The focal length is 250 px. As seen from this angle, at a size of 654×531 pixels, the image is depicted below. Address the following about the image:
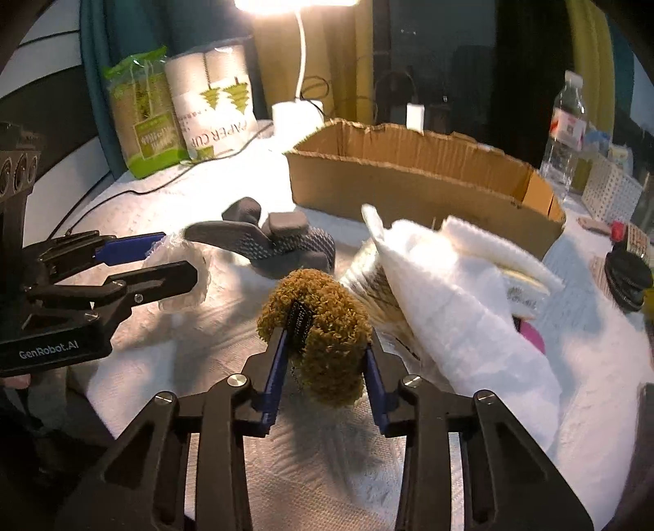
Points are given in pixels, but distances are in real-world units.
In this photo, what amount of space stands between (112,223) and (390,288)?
0.40m

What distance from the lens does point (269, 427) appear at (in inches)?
2.60

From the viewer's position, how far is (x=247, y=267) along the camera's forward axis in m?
0.21

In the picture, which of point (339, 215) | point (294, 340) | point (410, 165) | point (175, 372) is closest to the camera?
point (294, 340)

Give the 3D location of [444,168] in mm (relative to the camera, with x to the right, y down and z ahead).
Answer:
(147, -120, 264)

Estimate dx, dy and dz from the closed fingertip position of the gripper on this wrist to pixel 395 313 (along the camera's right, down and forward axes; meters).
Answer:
(0.041, -0.009, 0.012)

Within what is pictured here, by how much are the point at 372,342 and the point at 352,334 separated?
0.01 metres

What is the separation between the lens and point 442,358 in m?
0.11

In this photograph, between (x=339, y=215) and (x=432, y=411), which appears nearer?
(x=432, y=411)

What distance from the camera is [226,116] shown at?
360 millimetres

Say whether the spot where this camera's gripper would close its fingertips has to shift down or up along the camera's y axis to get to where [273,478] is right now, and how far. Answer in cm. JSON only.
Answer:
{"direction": "down", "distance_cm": 7.8}

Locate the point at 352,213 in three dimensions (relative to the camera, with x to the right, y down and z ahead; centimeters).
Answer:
(2.9, -5.2, 23.9)

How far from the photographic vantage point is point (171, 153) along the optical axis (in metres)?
0.39

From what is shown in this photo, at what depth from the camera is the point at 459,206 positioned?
17.1cm

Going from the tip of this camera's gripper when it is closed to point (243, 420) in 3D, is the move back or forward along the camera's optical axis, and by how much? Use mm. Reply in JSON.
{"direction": "back", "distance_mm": 65}

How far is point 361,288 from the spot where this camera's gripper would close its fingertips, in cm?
4.1

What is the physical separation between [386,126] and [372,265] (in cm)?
20.6

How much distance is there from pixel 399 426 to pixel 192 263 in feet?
0.47

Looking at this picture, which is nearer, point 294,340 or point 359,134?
point 294,340

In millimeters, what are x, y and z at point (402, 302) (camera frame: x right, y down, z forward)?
(42, 18, 128)

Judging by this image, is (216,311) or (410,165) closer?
(216,311)

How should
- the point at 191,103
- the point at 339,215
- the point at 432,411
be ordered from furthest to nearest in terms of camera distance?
the point at 191,103 > the point at 339,215 > the point at 432,411

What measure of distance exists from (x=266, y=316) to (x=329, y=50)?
0.62 meters

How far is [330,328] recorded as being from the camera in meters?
0.10

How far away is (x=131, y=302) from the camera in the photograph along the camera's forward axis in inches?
3.88

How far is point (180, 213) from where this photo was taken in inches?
10.97

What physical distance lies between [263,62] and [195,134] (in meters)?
0.28
